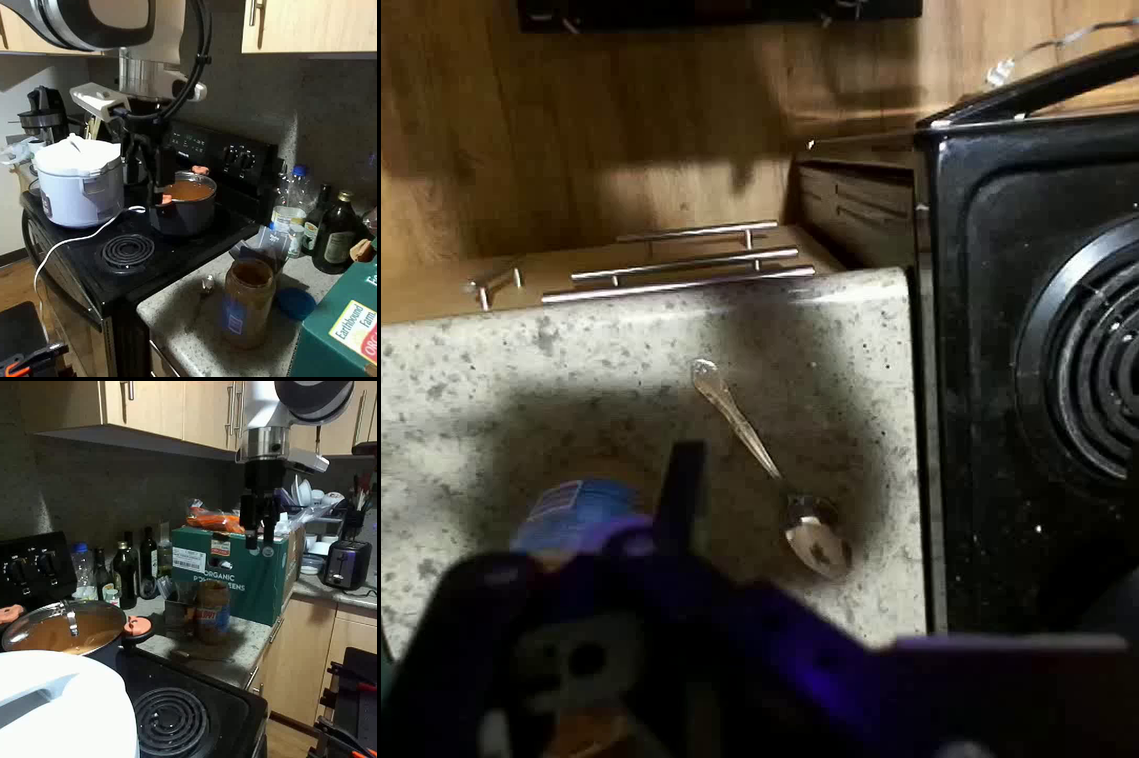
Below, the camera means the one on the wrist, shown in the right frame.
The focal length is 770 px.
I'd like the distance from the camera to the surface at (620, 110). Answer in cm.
Approximately 121.1 cm.
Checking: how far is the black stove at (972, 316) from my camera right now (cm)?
Depth: 46.4 cm.
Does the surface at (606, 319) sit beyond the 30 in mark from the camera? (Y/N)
N
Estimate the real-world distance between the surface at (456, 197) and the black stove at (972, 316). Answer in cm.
101.3 cm or so.
